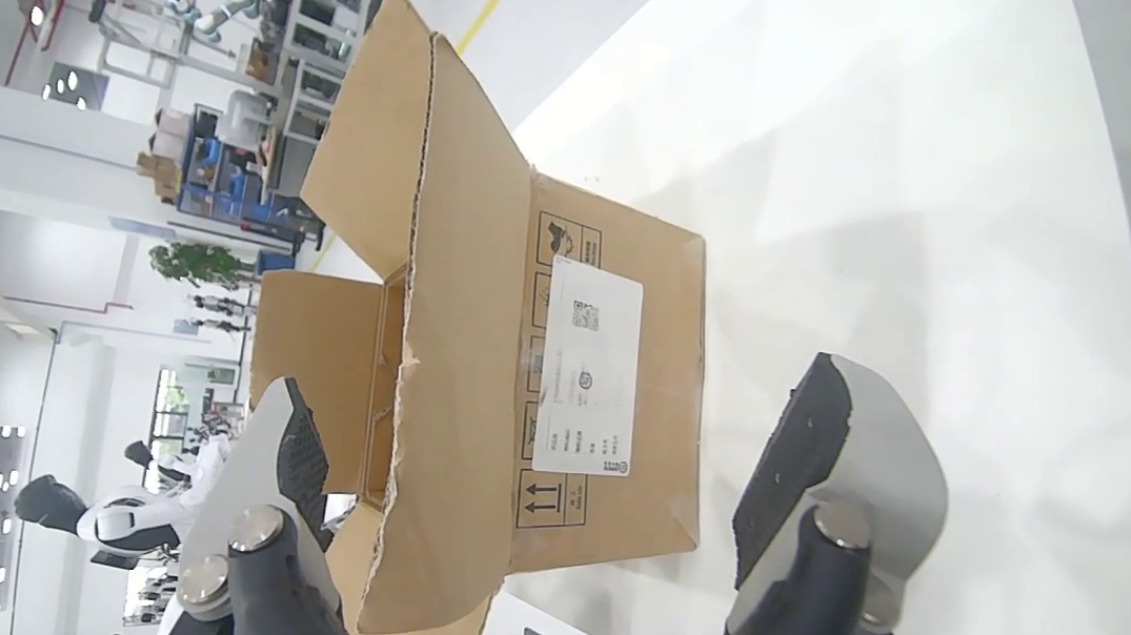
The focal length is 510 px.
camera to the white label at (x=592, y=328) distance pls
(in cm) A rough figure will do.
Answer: The depth is 31 cm.
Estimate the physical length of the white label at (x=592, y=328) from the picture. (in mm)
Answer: 125 mm end to end.
